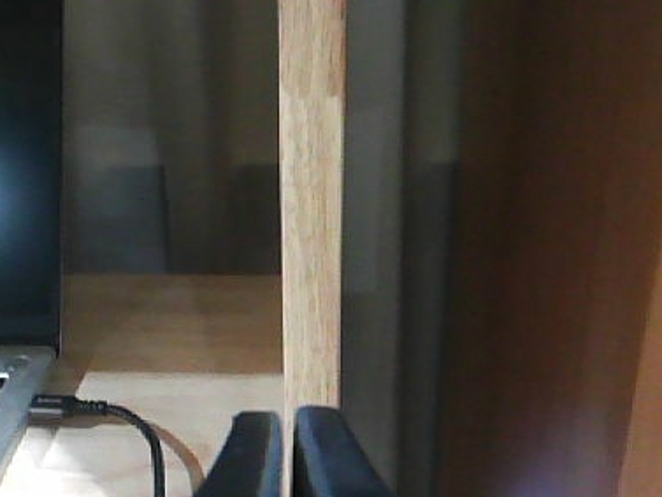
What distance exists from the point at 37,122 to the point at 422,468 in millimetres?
483

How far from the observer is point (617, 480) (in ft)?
1.409

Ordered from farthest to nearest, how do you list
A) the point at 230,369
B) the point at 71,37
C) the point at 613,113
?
the point at 71,37 → the point at 230,369 → the point at 613,113

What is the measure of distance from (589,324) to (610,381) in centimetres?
3.4

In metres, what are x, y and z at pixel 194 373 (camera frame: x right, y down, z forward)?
(-0.074, 0.068, 0.469)

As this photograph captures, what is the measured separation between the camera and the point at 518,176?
59.1 centimetres

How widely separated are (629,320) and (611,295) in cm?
2.0

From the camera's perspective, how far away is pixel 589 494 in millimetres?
462

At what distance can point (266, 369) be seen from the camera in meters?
0.468

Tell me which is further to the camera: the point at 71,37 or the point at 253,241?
the point at 253,241

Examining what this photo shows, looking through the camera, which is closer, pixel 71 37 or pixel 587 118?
pixel 587 118

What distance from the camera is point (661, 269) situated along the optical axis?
380mm

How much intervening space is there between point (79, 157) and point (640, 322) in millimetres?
425

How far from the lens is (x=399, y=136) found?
666mm

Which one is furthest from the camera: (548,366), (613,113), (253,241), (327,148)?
(253,241)

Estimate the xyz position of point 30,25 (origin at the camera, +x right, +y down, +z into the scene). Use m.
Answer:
(-0.172, -0.128, 0.493)

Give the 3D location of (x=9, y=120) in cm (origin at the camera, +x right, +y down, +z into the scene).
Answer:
(-18.2, -7.3, 48.5)

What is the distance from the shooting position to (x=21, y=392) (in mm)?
436

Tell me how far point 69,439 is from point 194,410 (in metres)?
0.062

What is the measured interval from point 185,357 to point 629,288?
0.235m

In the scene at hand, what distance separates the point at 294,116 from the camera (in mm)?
241

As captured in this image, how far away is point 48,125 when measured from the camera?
1.606 feet

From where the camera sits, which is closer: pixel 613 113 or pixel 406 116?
pixel 613 113
